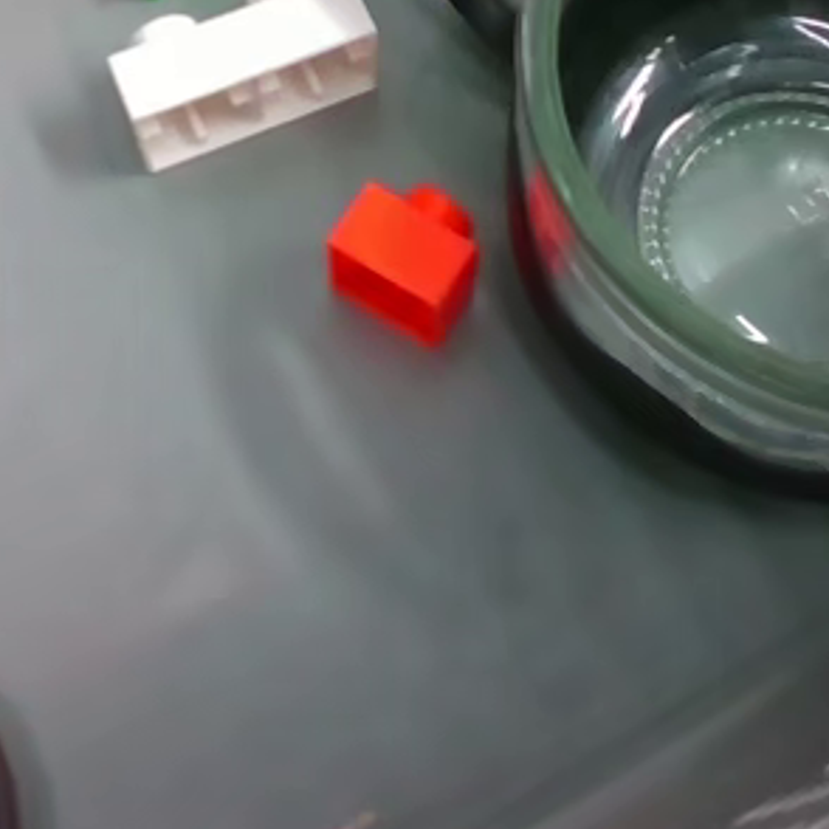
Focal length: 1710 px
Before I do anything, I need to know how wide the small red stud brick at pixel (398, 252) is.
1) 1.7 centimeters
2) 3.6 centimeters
1
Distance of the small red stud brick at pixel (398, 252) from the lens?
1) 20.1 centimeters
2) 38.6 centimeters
1
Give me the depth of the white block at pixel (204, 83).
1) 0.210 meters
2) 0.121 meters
1
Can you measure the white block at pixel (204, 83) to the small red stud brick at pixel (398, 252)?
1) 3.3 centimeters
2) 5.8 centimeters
1
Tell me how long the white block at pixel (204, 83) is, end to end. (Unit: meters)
0.032 meters
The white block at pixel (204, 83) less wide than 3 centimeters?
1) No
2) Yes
2
